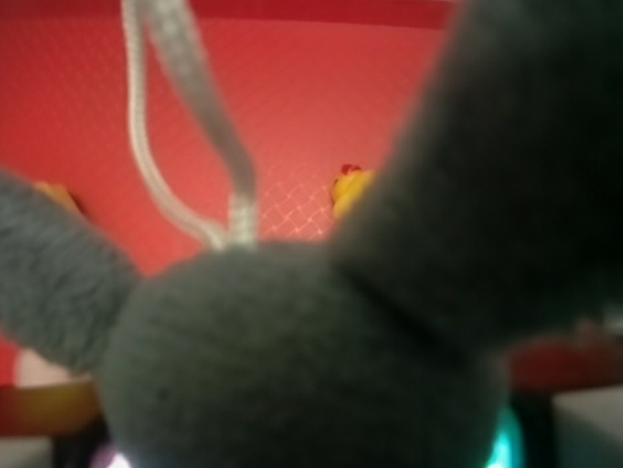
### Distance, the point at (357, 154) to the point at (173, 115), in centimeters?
10.2 centimeters.

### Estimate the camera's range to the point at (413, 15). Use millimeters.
228 millimeters.

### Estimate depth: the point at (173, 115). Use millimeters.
237 millimeters.

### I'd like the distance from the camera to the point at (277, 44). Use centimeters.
23.5 centimeters.

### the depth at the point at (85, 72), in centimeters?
24.0 centimeters.

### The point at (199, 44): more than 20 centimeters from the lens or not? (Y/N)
Y.

